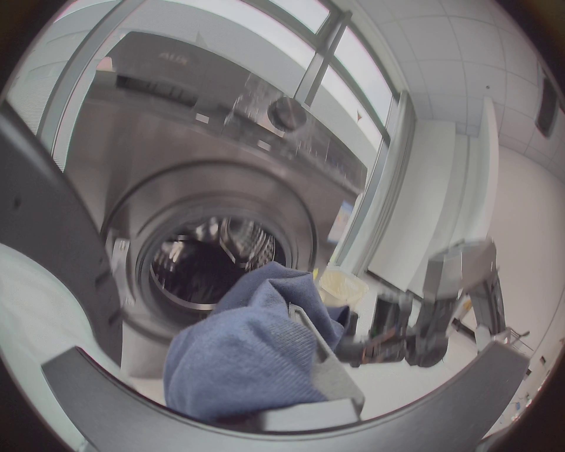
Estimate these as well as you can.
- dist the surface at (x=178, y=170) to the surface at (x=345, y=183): 33 centimetres
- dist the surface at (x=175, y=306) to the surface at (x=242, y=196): 30 centimetres
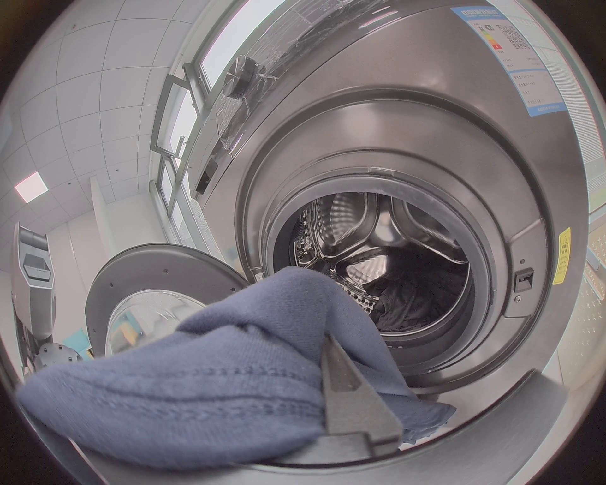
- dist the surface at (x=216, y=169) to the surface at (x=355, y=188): 24 centimetres
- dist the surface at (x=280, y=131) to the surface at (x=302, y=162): 4 centimetres
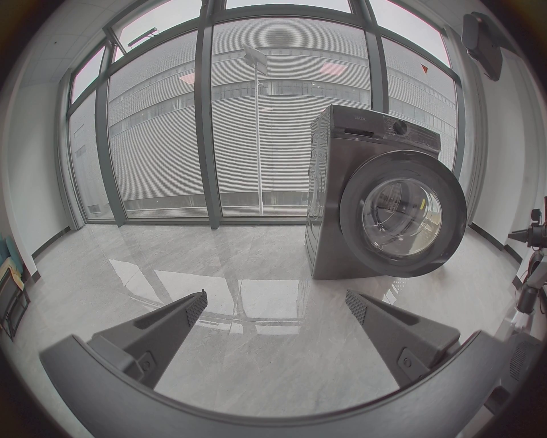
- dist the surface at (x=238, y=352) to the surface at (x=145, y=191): 178 centimetres
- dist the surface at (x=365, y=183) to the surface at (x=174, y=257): 125 centimetres
